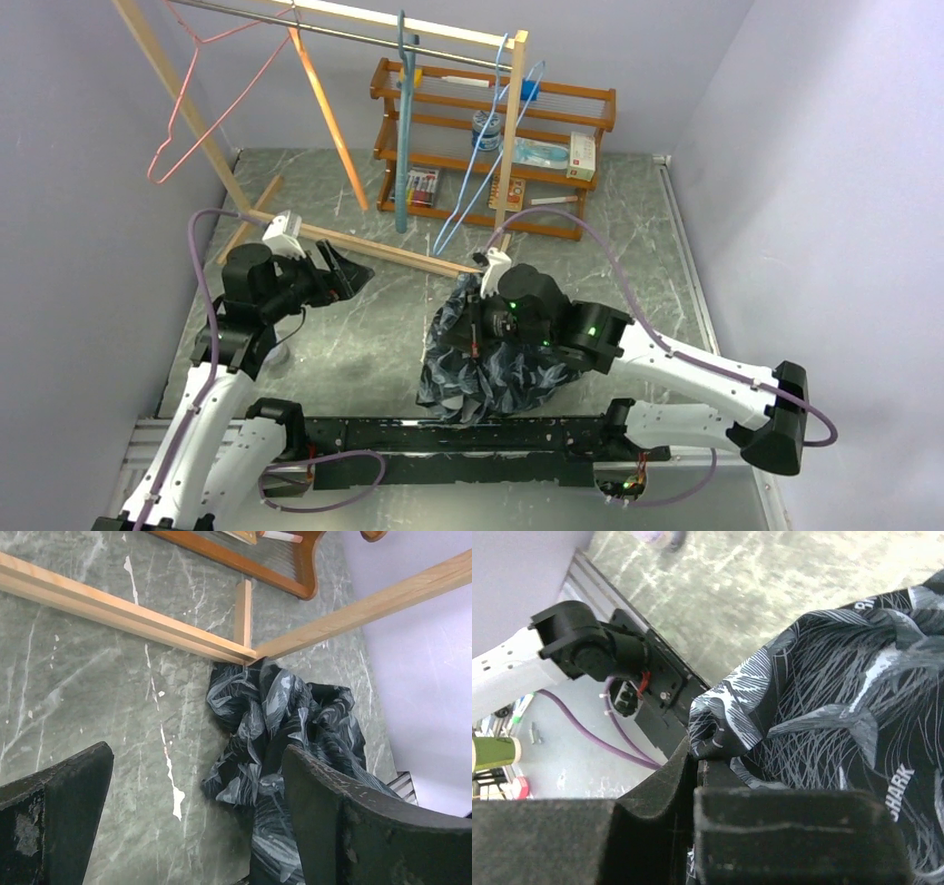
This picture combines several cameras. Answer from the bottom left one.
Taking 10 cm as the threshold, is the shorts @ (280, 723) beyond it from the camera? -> yes
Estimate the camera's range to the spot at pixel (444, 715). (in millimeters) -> 755 mm
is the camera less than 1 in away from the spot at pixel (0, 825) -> no
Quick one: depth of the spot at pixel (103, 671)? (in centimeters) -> 33.7 cm
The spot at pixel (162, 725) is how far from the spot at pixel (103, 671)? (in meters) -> 0.091 m
